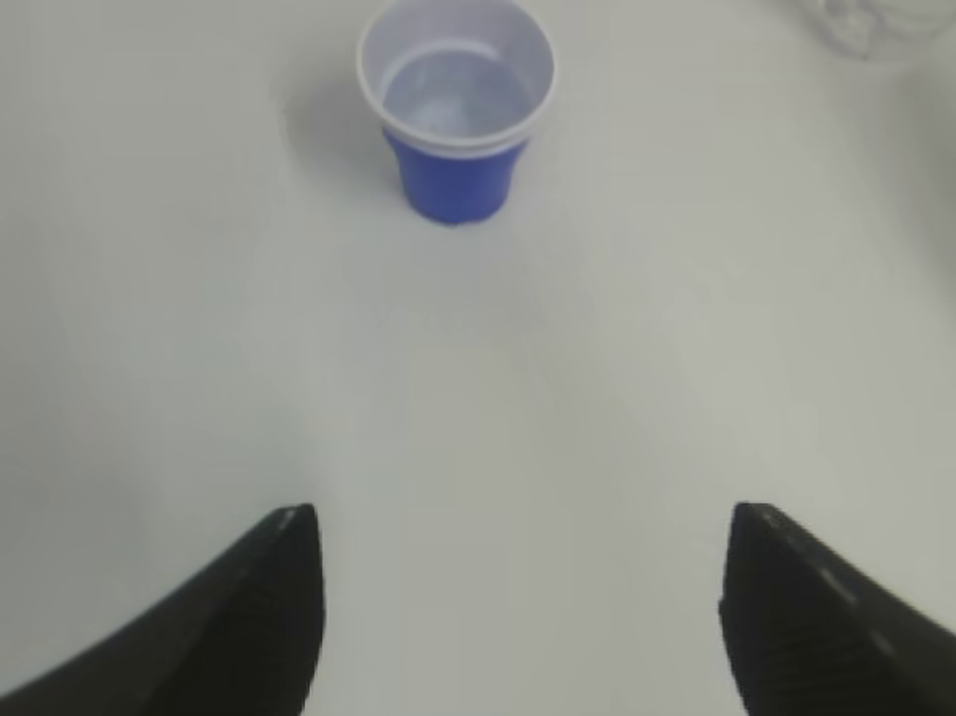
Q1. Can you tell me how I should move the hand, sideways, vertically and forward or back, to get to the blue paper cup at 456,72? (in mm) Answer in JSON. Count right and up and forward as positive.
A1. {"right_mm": -26, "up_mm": 65, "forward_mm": 253}

